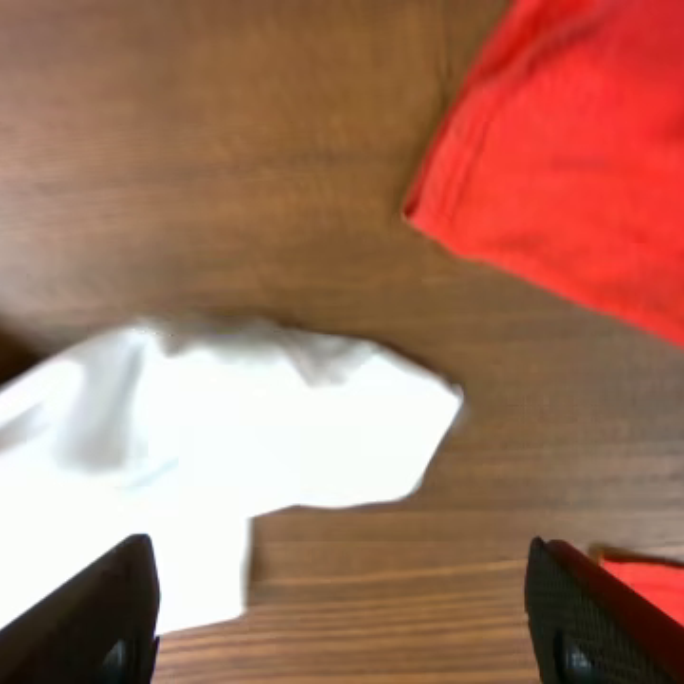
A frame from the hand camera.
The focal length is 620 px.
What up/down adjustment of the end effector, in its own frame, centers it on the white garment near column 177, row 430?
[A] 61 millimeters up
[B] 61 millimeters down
[B]
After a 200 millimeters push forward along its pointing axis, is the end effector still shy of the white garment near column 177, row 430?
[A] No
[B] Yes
[A]
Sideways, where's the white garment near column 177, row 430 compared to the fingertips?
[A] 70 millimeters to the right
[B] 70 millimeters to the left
[B]
